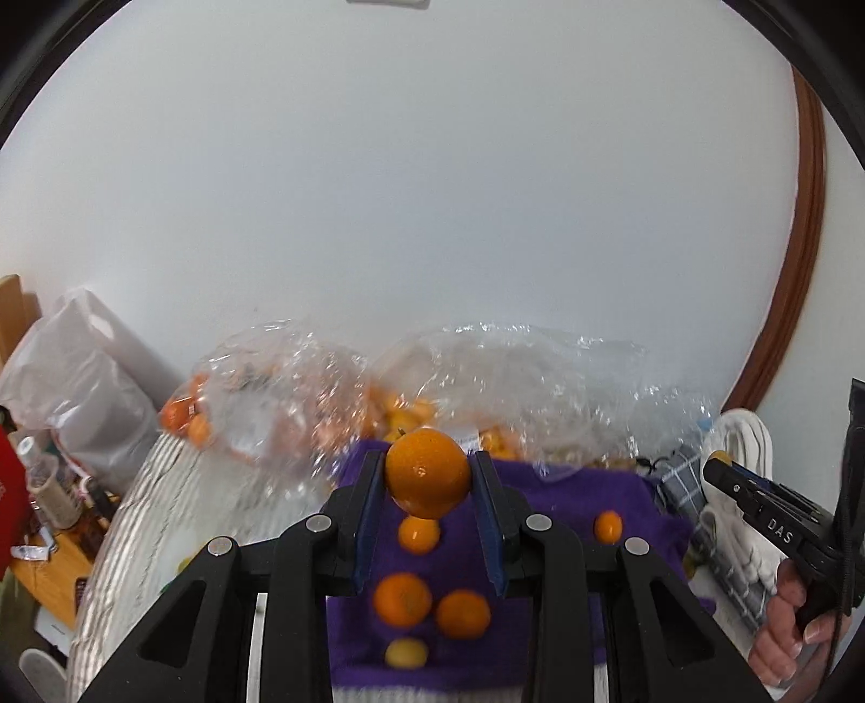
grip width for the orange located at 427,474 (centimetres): 2.8
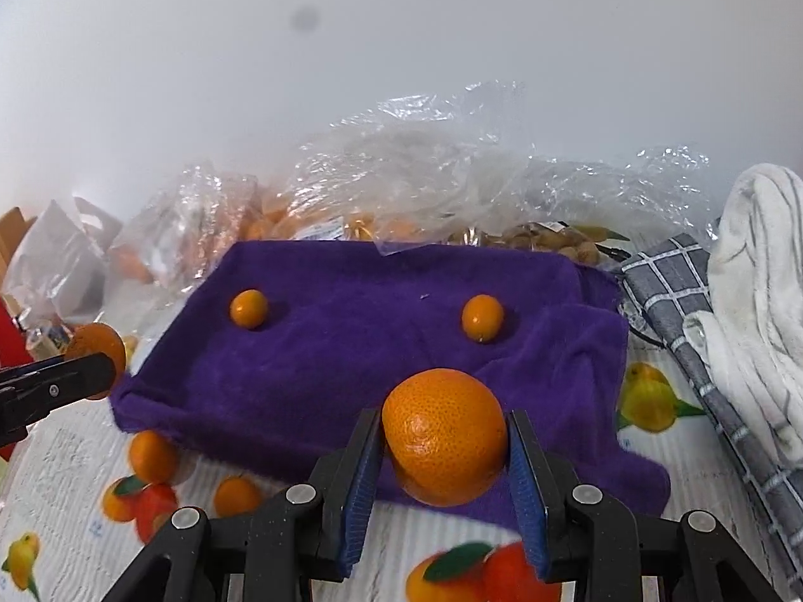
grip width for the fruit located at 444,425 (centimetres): 3.4
